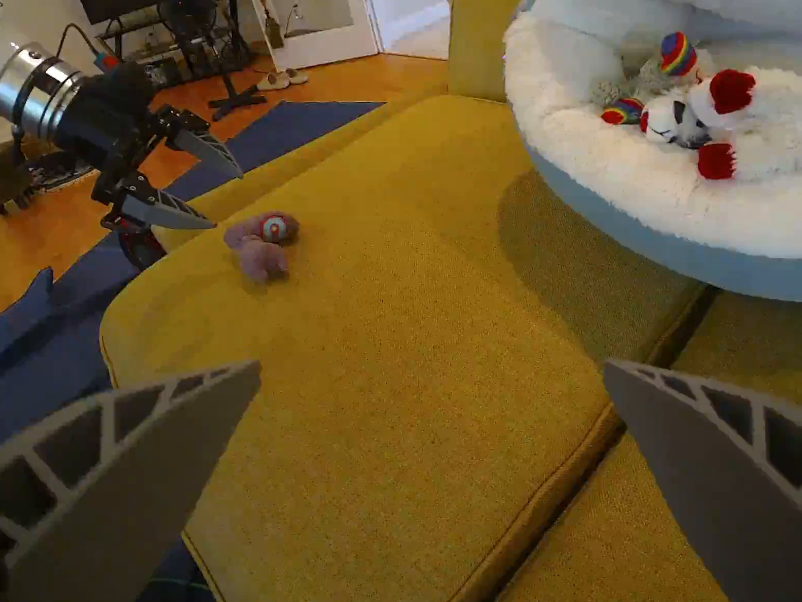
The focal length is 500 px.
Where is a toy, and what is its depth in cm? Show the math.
Location: (255, 238)
Edge pixels: (236, 257), (296, 235)
Size in pixels = √((296 − 236)² + (257 − 235)²) = 64 px
True size ≈ 7.6 cm
Distance from the camera = focal length × true size ÷ size in pixels = 500 × 7.6 ÷ 64 = 59.4 cm
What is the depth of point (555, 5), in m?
0.462
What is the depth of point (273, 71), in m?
3.736
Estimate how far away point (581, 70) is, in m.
0.446
